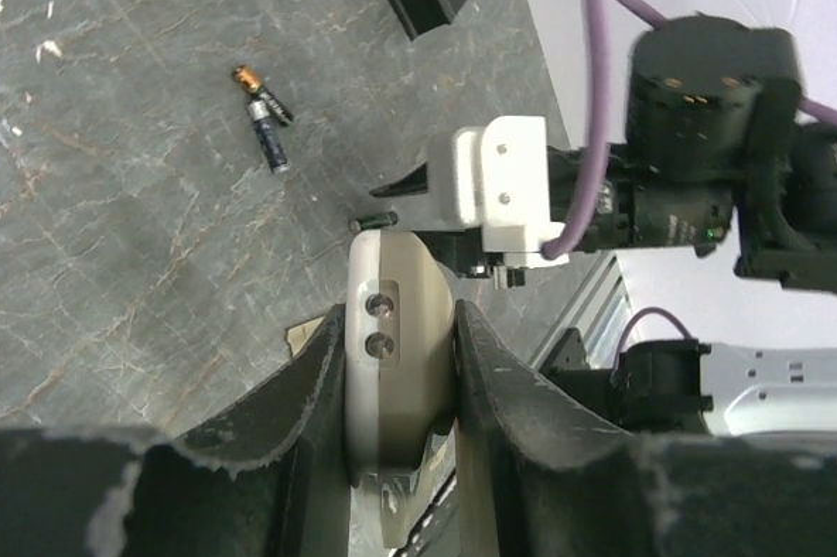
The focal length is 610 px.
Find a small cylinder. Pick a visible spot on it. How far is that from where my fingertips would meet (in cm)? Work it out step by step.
Where the fingertips would meet: pixel (404, 314), depth ~ 14.9 cm
Small cylinder: pixel (259, 112), depth ~ 33.9 cm
Forward = object depth - fingertip depth = 33.9 - 14.9 = 19.0 cm
Right of the fingertips ~ -8.3 cm
Down from the fingertips ~ -8.8 cm
Distance = sqrt(forward**2 + right**2 + down**2) = sqrt(19.0**2 + (-8.3)**2 + (-8.8)**2) = 22.5 cm
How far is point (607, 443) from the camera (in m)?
0.069
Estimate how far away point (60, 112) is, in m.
0.258
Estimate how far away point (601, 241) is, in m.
0.320
